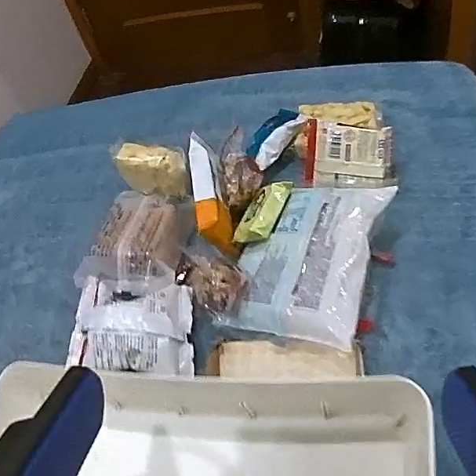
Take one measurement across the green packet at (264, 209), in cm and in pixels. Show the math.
True span ≈ 6.1 cm
Opposite edges: (248, 242), (278, 182)
Span in pixels = √((278 - 248)² + (242 - 182)²) = 67 px
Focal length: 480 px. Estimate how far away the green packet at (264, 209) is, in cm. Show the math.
Distance from the camera = focal length · true span / span in pixels = 480 · 6.1 / 67 = 43.7 cm
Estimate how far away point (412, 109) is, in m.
0.51
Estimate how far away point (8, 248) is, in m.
0.50
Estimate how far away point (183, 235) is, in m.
0.45
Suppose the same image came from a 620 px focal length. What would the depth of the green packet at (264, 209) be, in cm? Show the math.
Distance from the camera = focal length · true span / span in pixels = 620 · 6.1 / 67 = 56.4 cm
